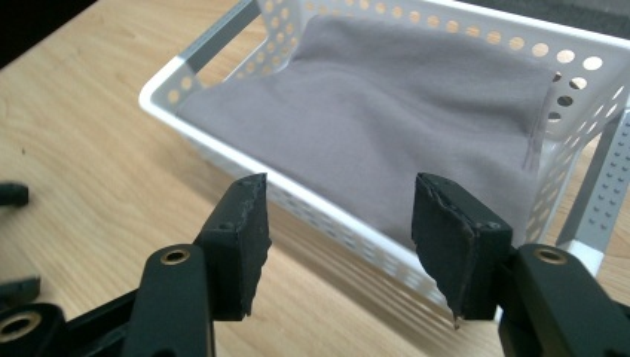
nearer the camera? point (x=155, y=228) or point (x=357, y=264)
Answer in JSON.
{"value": "point (x=357, y=264)"}
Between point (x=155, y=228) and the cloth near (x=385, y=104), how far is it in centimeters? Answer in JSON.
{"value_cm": 19.8}
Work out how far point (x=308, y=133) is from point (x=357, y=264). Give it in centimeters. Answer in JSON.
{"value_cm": 9.5}
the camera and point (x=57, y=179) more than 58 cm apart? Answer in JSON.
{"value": false}
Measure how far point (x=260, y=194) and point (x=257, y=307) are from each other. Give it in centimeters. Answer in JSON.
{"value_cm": 14.6}
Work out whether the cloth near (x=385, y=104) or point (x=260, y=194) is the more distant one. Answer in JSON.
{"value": "cloth near (x=385, y=104)"}
